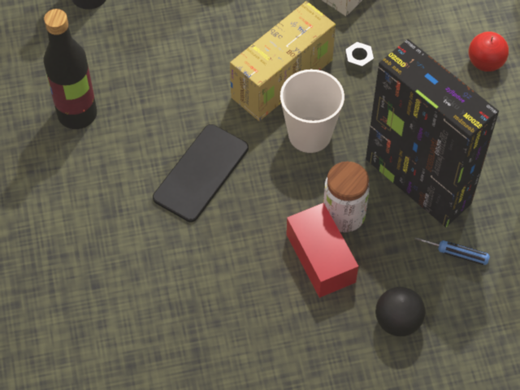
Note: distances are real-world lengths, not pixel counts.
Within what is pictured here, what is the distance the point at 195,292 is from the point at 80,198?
0.23 meters

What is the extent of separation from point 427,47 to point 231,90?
0.32 metres

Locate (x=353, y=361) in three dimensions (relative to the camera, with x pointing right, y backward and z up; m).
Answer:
(0.125, -1.716, -0.224)

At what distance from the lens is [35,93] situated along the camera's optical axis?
75.97 inches

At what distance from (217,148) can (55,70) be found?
26.4 cm

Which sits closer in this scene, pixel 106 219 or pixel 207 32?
pixel 106 219

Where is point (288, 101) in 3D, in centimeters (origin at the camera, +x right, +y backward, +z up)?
(4.2, -184.7, 13.5)

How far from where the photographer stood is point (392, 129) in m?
1.75

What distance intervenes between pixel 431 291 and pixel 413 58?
0.33 m

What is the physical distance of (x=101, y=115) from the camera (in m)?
1.91

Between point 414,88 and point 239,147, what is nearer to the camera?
point 414,88

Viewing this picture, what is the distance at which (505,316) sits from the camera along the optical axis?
5.735 feet

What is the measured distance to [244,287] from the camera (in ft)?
5.81

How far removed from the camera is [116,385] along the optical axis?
1.70 meters

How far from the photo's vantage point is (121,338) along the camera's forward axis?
173.3 centimetres

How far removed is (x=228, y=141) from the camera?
1877 mm

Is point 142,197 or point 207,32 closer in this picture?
point 142,197
